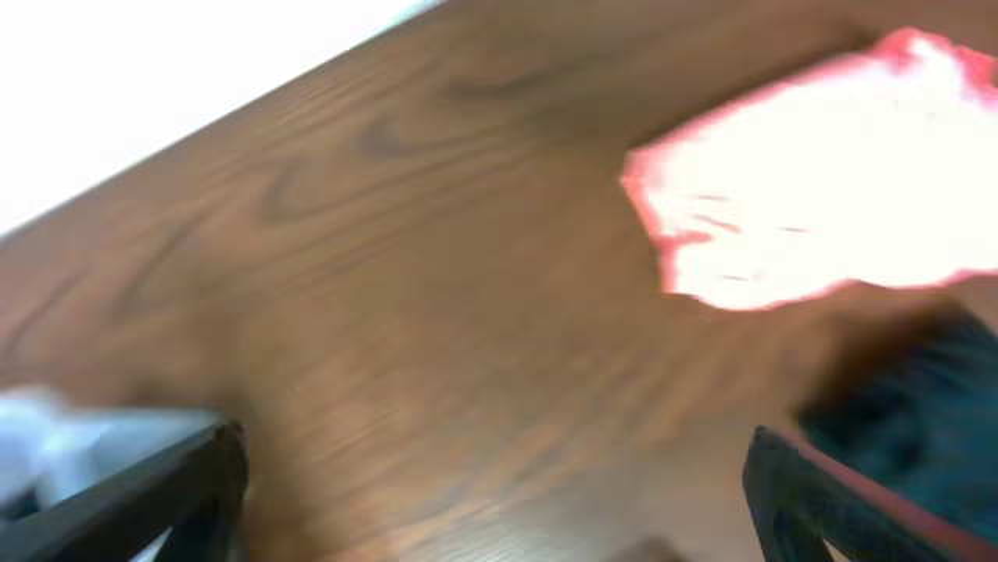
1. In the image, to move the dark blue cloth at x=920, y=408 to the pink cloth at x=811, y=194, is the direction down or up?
up
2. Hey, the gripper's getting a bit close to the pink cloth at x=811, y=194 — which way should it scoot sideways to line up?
right
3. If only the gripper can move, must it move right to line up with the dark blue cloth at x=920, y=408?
yes
